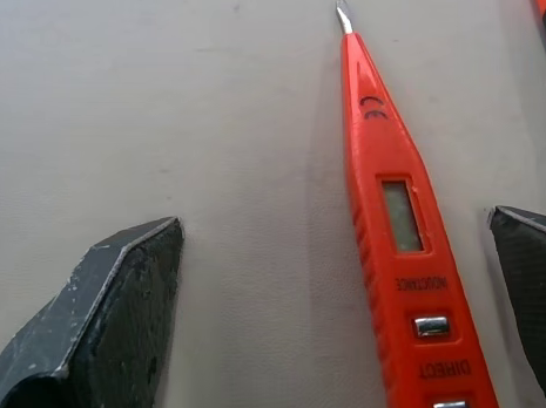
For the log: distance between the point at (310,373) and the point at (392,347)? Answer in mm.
It comes to 19 millimetres.

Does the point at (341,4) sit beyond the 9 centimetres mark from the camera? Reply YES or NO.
YES

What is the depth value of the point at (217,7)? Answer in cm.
The depth is 13.8 centimetres.

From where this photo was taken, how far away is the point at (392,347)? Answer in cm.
It's about 7.8 centimetres away.

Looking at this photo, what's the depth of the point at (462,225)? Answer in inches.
That's 4.1 inches.

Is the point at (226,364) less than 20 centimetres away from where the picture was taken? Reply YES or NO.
YES

